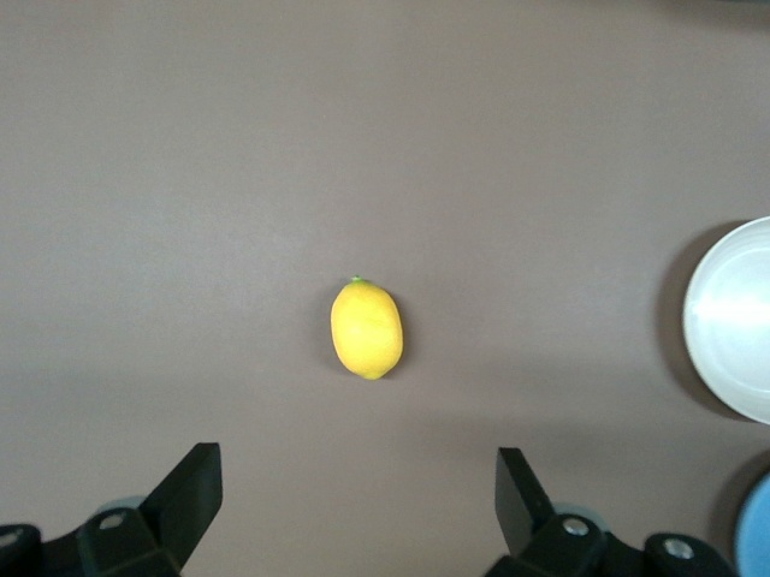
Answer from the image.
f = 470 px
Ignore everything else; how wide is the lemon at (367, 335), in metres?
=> Probably around 0.060 m.
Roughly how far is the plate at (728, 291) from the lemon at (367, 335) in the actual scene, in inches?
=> Straight line: 13.7 in.
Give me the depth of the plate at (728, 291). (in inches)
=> Looks like 17.4 in.
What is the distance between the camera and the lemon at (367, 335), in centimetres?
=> Its depth is about 39.4 cm.
